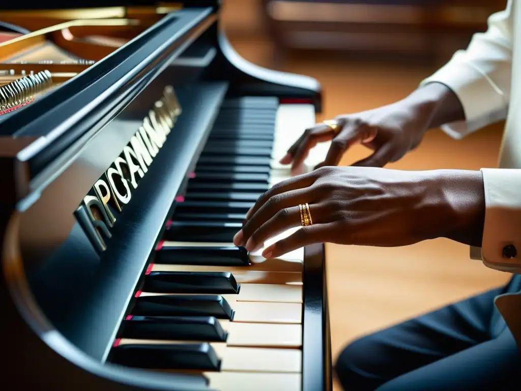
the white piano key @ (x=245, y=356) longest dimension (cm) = 15
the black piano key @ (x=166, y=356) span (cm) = 9
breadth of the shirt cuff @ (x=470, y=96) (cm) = 9
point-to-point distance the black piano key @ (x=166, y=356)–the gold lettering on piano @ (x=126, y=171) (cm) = 23
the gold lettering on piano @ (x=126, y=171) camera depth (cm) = 84
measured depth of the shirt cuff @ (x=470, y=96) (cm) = 105
